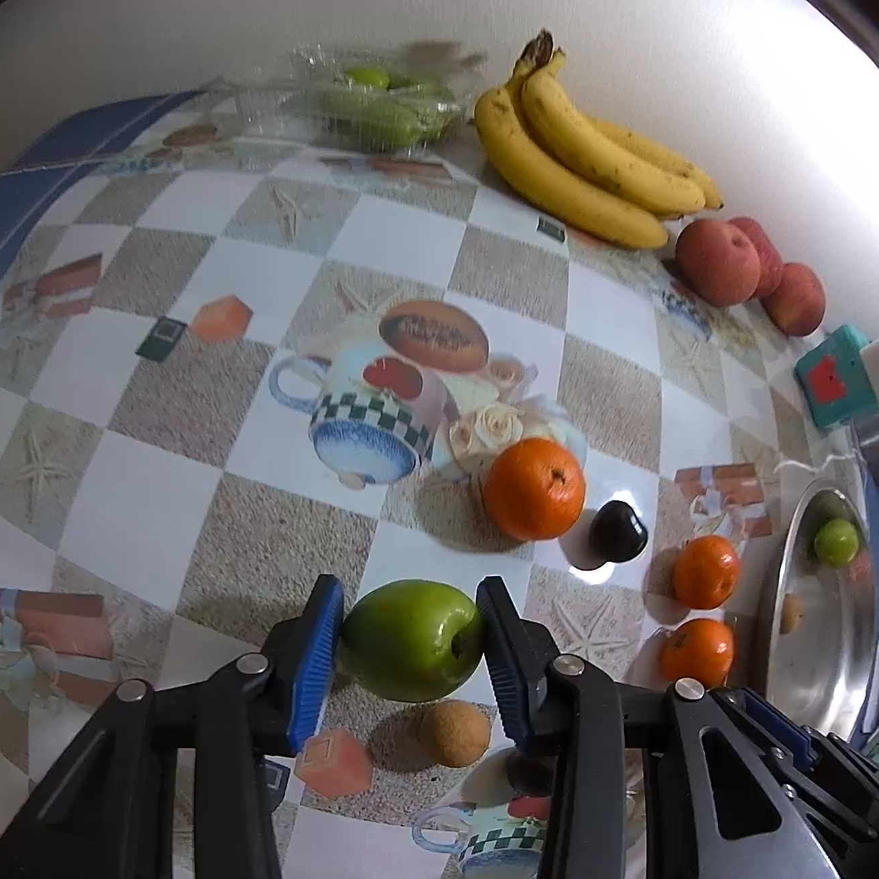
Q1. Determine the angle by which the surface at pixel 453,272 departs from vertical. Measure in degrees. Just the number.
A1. 90

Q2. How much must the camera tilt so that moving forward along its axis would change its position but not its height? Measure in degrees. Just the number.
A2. 65

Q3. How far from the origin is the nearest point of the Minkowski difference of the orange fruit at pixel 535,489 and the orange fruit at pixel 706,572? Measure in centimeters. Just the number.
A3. 6.9

